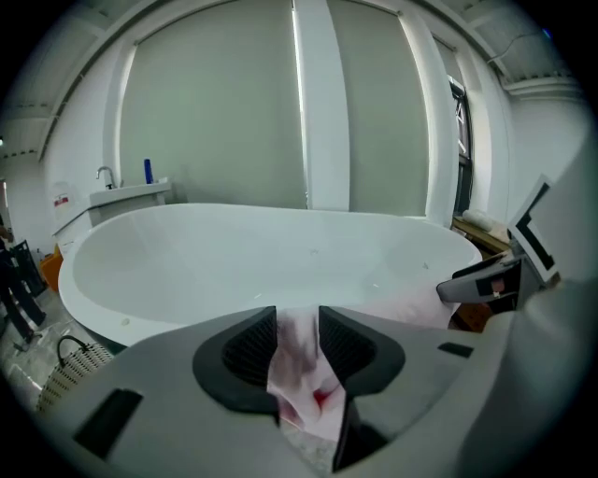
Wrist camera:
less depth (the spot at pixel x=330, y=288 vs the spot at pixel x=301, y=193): spot at pixel x=330, y=288
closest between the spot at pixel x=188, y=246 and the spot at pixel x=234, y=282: spot at pixel x=188, y=246
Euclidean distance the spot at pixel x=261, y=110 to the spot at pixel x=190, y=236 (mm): 803
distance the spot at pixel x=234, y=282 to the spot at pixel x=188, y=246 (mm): 263
